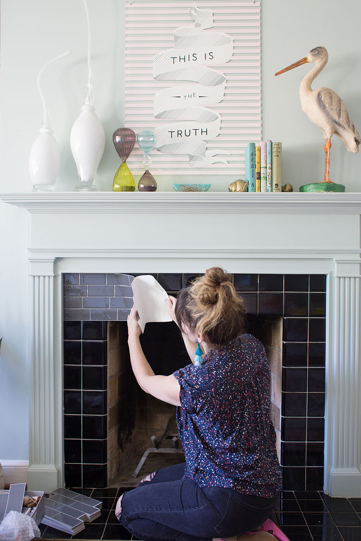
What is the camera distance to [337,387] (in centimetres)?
197

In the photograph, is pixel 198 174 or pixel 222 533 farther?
pixel 198 174

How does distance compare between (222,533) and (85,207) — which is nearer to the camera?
(222,533)

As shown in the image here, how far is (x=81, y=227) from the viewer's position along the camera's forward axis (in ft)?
6.45

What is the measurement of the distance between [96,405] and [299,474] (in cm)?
97

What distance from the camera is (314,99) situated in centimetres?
189

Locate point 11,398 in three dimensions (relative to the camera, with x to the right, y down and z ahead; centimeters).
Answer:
(-79, 60, 207)

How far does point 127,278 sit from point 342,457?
1264 millimetres

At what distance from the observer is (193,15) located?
2018mm

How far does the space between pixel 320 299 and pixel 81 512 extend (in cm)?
135

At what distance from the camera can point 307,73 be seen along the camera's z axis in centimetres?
194

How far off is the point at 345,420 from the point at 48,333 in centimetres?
140

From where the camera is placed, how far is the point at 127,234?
6.41 ft

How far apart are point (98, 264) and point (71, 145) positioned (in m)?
0.54

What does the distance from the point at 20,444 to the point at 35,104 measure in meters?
1.60

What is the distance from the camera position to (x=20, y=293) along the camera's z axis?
206 centimetres

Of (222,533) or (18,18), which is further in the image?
(18,18)

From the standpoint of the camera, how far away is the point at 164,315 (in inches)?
69.5

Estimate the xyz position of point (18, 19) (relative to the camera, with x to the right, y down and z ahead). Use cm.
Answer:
(-75, -117, 204)

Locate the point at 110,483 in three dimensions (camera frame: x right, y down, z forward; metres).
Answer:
(-0.32, 0.99, 2.06)

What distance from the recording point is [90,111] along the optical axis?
1940 mm
